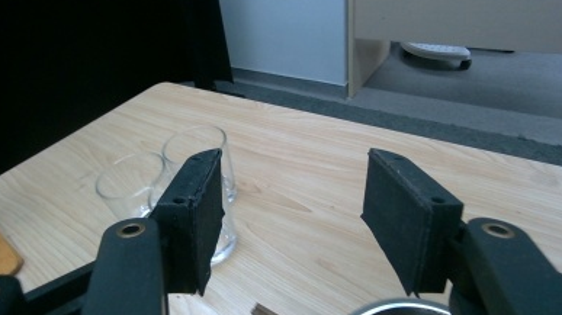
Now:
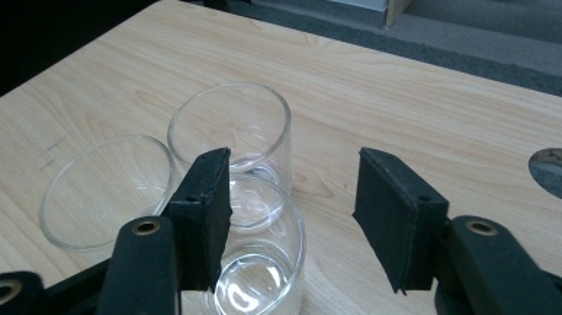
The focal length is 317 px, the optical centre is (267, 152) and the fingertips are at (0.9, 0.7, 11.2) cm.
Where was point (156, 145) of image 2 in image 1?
[154, 157]
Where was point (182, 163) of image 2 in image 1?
[172, 166]
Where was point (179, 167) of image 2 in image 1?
[169, 170]
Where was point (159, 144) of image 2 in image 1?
[156, 155]
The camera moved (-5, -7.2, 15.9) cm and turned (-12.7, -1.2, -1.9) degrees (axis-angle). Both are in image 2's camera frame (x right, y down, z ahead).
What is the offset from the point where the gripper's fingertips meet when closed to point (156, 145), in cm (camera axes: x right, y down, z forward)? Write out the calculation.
Same point in image 1: (154, 157)
Lens distortion: small
Corrected for the turn = (154, 157) rotated by (12.7, 1.2, 1.9) degrees = (160, 82)
Shift in y = 82 - 145 = -63 px
Pixels from centre = 82 - 152 = -70 px
Depth = (focal length × move down - pixels from centre × move ahead) / shift = (317 × (-7.2) - (-70) × 15.9) / (-63) = (-2282.4 - (-1113)) / (-63) = -1169.4 / (-63) = 18.6 cm
Right of the camera = (x - centre x) × depth / focal length = (156 - 267) × 18.6 / 317 = -6.5 cm
Down from the camera = (y - centre y) × depth / focal length = (145 - 152) × 18.6 / 317 = -0.4 cm
Offset = (right, down, depth) - fingertips = (-6.5, -0.4, 18.6) - (0.9, 0.7, 11.2) = (-7.4, -1.1, 7.4) cm
If I closed now, would that point be between the fingertips? no
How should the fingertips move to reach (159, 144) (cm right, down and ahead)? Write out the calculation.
Same point in image 1: (156, 155)
Lens distortion: small
Corrected for the turn = (156, 155) rotated by (12.7, 1.2, 1.9) degrees = (162, 80)
Shift in y = 80 - 144 = -64 px
Pixels from centre = 80 - 152 = -72 px
Depth = (focal length × move down - pixels from centre × move ahead) / shift = (317 × (-7.2) - (-72) × 15.9) / (-64) = (-2282.4 - (-1144.8)) / (-64) = -1137.6 / (-64) = 17.8 cm
Right of the camera = (x - centre x) × depth / focal length = (159 - 267) × 17.8 / 317 = -6.1 cm
Down from the camera = (y - centre y) × depth / focal length = (144 - 152) × 17.8 / 317 = -0.4 cm
Offset = (right, down, depth) - fingertips = (-6.1, -0.4, 17.8) - (0.9, 0.7, 11.2) = (-7.0, -1.1, 6.6) cm
If I closed now, would that point be between the fingertips? no
